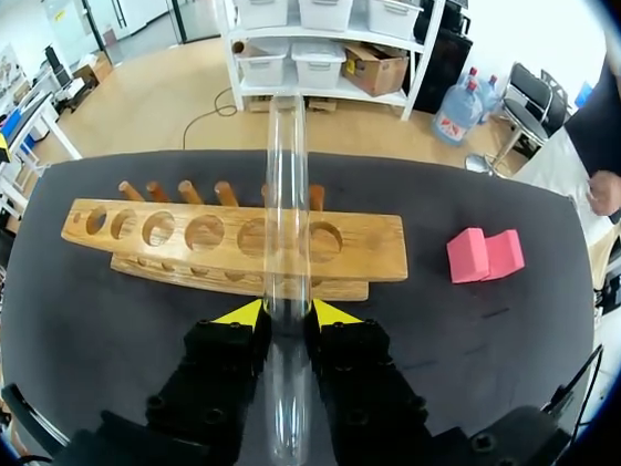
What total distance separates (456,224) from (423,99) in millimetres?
1626

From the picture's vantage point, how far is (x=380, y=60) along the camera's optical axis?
3.235 feet

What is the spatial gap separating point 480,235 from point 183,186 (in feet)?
0.807

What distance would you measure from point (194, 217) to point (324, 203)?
0.437 ft

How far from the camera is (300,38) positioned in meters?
1.128

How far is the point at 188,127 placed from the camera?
52.05 inches

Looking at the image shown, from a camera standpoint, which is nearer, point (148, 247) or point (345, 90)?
point (148, 247)

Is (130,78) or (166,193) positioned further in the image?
(130,78)

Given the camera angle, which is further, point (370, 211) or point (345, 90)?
point (345, 90)

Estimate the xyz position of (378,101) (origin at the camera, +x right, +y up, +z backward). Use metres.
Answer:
(0.444, 0.825, -1.274)

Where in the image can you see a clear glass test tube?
[285, 180]

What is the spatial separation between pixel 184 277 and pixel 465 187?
1.054ft

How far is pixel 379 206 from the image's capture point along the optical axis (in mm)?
225

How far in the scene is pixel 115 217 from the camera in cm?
11.3

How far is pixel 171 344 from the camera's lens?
0.158 metres

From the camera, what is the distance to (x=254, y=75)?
1.156 meters

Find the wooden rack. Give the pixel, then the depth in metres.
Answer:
(375, 251), 0.113 metres

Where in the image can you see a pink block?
(485, 256)

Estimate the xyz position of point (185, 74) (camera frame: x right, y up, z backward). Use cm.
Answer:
(-119.0, 152.0, -163.3)

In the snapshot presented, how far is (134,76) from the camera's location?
170.3cm
